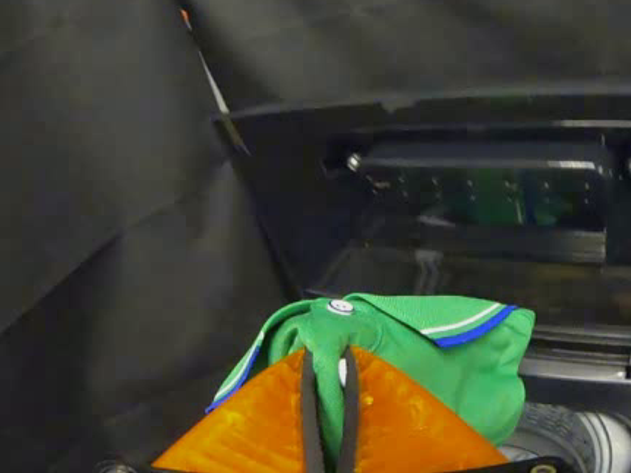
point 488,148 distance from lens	0.225 meters
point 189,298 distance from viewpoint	0.781 meters
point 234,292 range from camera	0.831 meters
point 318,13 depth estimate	0.647 meters
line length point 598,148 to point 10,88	0.666 meters
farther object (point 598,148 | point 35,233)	point 35,233
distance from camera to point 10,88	0.528 meters
